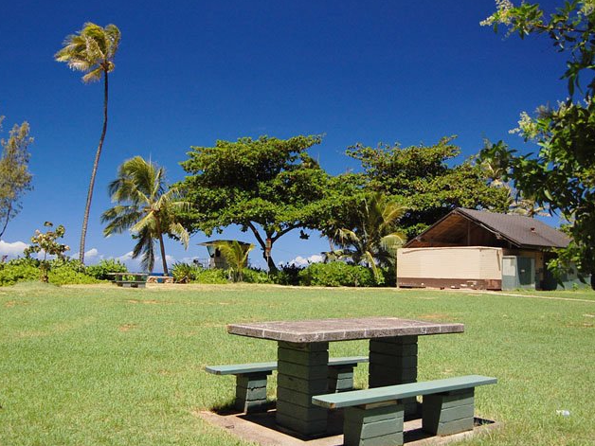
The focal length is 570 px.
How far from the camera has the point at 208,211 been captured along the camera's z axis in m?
37.4

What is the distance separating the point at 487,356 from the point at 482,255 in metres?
23.6

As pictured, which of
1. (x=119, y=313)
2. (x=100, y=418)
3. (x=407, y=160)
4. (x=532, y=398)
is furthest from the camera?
(x=407, y=160)

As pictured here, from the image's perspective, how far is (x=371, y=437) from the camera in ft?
14.9

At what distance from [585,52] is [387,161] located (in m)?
42.3

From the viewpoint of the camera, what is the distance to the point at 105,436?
472cm

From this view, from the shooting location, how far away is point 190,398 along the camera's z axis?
6.15m

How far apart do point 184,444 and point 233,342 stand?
17.8 feet

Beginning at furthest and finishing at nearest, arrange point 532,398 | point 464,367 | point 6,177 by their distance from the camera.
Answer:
point 6,177 > point 464,367 > point 532,398

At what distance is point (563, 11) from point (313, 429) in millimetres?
3759

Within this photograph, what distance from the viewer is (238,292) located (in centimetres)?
2472

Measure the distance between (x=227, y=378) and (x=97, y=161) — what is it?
28726mm

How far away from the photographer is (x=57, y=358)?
8.05 metres

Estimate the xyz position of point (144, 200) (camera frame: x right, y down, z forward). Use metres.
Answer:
(-10.51, -1.56, 39.01)

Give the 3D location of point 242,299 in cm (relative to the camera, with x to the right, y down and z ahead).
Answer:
(-194, 268, 1990)

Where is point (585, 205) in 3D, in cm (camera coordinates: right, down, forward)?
(158, -9, 321)

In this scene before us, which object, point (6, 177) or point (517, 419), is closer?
point (517, 419)

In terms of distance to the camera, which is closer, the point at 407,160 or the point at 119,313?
the point at 119,313

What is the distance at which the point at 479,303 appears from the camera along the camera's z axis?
2072 cm

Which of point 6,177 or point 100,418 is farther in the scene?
point 6,177

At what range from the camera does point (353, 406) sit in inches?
177

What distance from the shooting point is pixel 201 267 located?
116 ft

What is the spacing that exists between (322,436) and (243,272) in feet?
98.5
